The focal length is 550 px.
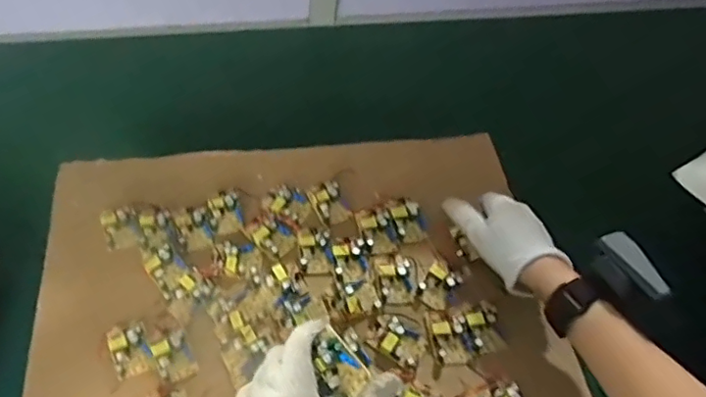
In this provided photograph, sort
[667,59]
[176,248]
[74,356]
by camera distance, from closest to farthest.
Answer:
[74,356]
[176,248]
[667,59]

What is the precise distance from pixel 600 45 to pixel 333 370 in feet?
2.817

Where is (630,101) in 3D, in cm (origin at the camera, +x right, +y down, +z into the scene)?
(46.3, -16.6, 103.1)

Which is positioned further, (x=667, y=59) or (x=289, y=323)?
(x=667, y=59)

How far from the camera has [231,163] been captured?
0.619 metres

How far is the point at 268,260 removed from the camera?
0.565m

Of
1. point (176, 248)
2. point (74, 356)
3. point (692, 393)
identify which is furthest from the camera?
point (176, 248)

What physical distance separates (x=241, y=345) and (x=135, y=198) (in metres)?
0.207

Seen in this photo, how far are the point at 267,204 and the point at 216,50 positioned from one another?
0.375m

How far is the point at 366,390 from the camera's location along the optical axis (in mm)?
392

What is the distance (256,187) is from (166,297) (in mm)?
165

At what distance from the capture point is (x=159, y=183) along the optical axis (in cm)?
59.5

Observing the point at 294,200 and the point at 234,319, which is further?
the point at 294,200

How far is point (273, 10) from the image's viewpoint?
0.895 m

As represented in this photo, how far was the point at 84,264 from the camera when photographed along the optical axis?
52.5cm

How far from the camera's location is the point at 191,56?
2.721 feet

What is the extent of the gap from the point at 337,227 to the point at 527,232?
0.185 m

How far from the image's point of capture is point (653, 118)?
1016mm

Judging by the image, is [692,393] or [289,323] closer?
[692,393]

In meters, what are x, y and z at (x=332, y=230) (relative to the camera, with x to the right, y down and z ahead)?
(-0.025, 0.035, 0.599)

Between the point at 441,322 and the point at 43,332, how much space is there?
1.233 ft

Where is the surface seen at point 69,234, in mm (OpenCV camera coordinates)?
(-297, 38, 536)

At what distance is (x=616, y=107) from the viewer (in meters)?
1.046
